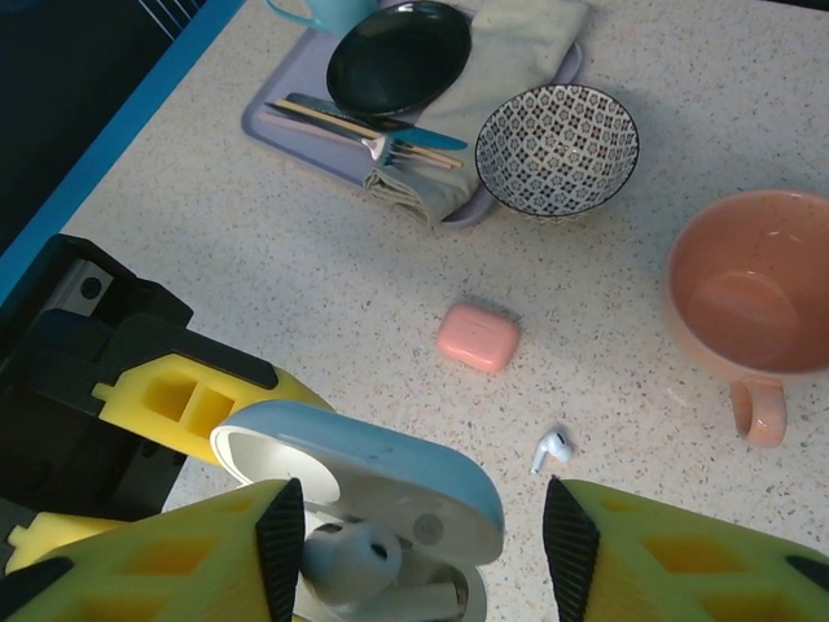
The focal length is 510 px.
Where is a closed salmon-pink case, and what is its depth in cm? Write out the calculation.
Pixel: (478, 337)
Edge pixels: (443, 320), (513, 353)
Size in pixels = √((513 − 443)² + (353 − 320)²) = 77 px
Physical size ≈ 5.9 cm
Distance from the camera = focal length × physical size / size in pixels = 510 × 5.9 / 77 = 39.1 cm
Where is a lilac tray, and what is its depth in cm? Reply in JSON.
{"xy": [279, 130], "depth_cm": 53.5}
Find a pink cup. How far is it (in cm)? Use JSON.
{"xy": [758, 292], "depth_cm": 35.1}
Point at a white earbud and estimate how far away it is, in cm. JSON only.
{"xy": [347, 561], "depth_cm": 8.7}
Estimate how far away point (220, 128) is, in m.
0.567
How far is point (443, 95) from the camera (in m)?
0.471
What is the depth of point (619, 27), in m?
0.470
